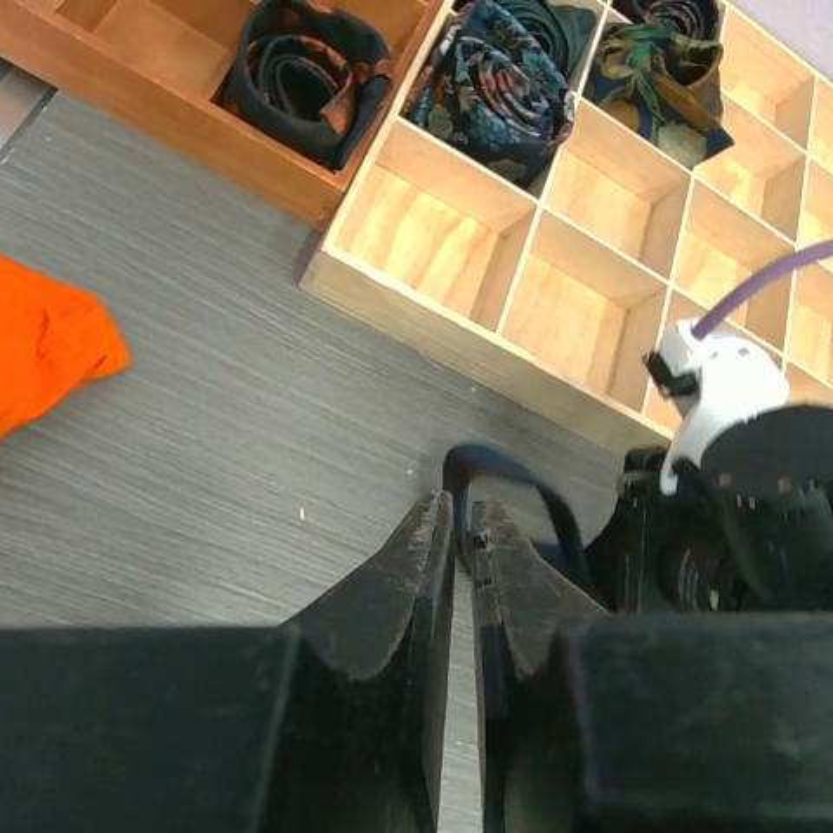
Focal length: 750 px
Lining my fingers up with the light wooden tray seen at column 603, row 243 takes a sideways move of ninety-one millimetres to the right.
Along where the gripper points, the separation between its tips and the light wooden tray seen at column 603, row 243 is three hundred thirty-three millimetres.
